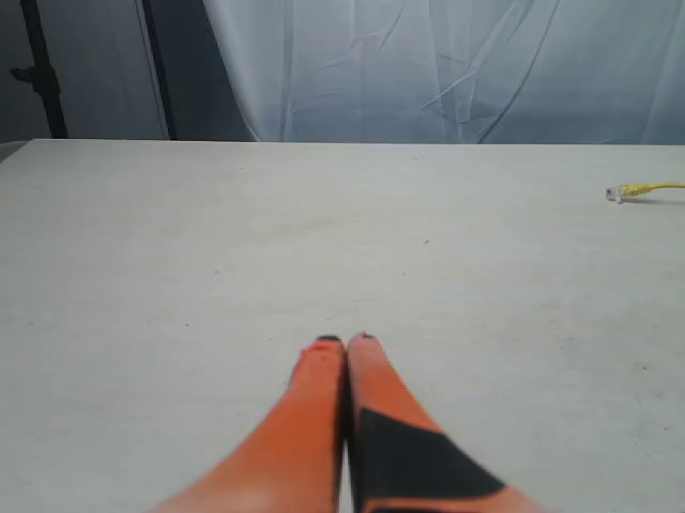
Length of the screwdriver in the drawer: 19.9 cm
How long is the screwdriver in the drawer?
19.9 cm
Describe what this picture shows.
Orange and black gripper fingers point out over a mostly empty white table, with the end of a yellow cable at the right and pale, wrinkled sheeting behind.
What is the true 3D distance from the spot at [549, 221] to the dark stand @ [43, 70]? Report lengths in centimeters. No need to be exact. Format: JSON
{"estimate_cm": 65}
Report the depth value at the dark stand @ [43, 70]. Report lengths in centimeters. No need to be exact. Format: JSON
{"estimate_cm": 69}
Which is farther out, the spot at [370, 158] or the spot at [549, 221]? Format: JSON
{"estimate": "spot at [370, 158]"}
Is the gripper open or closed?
The gripper is closed, with its fingertips together.
